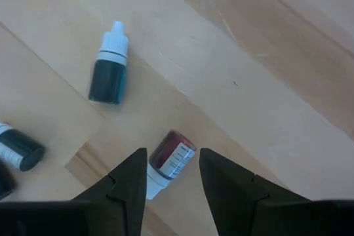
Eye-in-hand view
- fingertips to the dark red bottle near (172,156): left: 0 millimeters, down: 3 millimeters, forward: 5 millimeters
